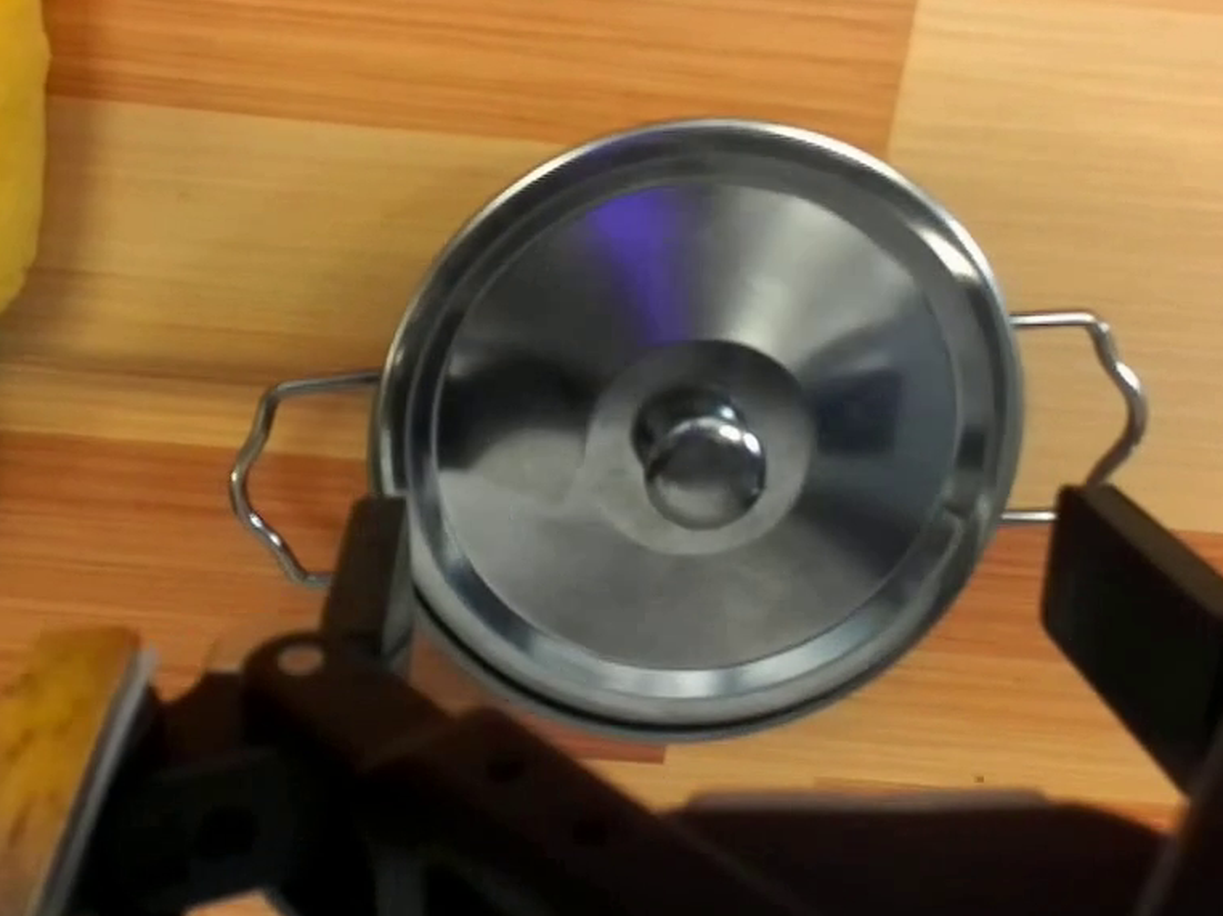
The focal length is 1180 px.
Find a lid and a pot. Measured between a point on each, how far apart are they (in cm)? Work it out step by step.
Lid: pixel (695, 597), depth ≈ 19.5 cm
Pot: pixel (429, 448), depth ≈ 18.5 cm
Difference across the image ≈ 5.0 cm
Depth difference = 19.5 - 18.5 = 1.0 cm
Straight-line distance = sqrt(difference across the image^2 + depth difference^2) = sqrt(5.0^2 + 1.0^2) = 5.1 cm
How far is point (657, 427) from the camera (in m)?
0.184
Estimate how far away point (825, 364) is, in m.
0.185
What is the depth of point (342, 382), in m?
0.216
